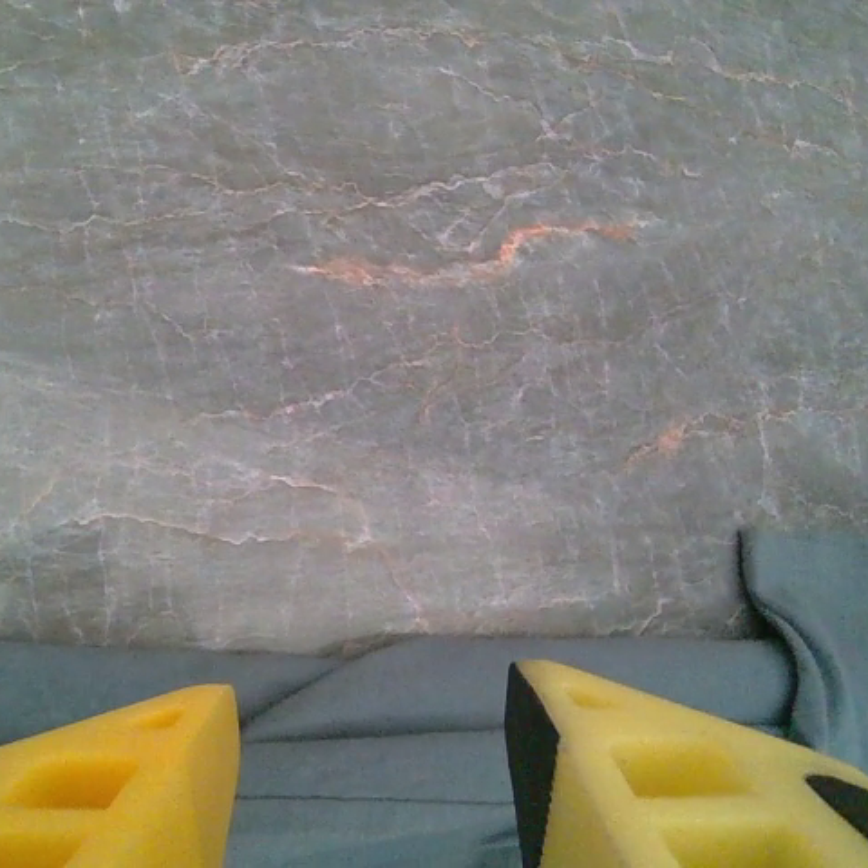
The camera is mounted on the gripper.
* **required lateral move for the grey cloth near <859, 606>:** Right
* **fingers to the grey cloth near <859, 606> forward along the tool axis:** 8.4 in
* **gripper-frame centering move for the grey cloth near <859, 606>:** 9.6 in right, 6.2 in down
